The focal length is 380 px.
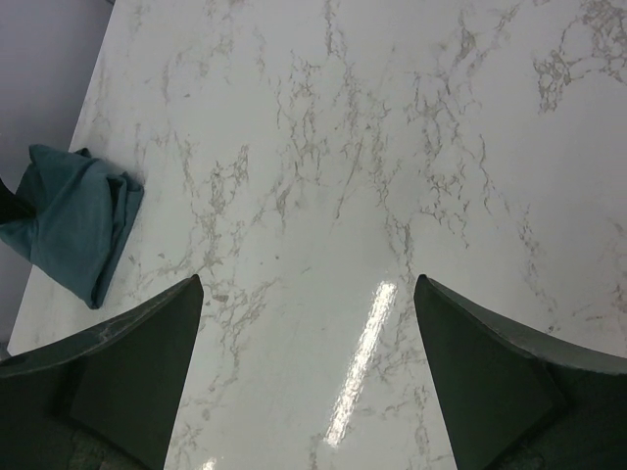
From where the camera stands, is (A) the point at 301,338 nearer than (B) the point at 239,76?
Yes

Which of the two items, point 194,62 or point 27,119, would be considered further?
point 27,119

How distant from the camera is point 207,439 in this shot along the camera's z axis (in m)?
0.435

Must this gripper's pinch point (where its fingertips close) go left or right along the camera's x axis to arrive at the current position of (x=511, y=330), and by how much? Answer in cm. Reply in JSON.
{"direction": "right", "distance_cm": 5.1}

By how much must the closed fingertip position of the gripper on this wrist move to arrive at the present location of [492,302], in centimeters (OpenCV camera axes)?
(14.6, 3.2, 15.5)

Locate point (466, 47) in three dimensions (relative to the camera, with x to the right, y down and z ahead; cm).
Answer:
(14.0, -17.1, 34.3)

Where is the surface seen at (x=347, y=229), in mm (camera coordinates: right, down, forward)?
(35, -6, 380)

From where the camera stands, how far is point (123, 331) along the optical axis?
3.66 inches

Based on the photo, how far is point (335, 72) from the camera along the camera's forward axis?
0.415 meters

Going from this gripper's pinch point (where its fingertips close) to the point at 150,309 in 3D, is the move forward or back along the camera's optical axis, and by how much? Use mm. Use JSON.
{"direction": "back", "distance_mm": 40}

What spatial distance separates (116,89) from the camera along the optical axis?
2.113ft

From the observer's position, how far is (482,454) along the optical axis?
3.70 inches

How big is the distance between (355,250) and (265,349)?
14.6 centimetres

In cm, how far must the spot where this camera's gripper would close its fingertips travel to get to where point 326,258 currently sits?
23.9

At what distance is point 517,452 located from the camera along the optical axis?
0.078m

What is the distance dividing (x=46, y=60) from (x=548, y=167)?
2.650ft

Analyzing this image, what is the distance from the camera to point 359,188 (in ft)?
1.246

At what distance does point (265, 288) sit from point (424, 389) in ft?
0.631

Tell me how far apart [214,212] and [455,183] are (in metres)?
0.288

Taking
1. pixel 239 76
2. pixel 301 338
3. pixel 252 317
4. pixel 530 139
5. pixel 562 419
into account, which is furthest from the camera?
pixel 239 76

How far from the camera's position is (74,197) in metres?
0.590

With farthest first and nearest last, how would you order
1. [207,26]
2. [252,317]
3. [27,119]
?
[27,119]
[207,26]
[252,317]

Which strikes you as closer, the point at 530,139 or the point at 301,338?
the point at 530,139

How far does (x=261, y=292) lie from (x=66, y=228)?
379 millimetres

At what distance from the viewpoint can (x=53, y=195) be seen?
24.18 inches

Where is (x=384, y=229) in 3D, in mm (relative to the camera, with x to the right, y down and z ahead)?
(68, -6, 360)

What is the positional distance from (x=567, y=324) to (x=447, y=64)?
0.798ft
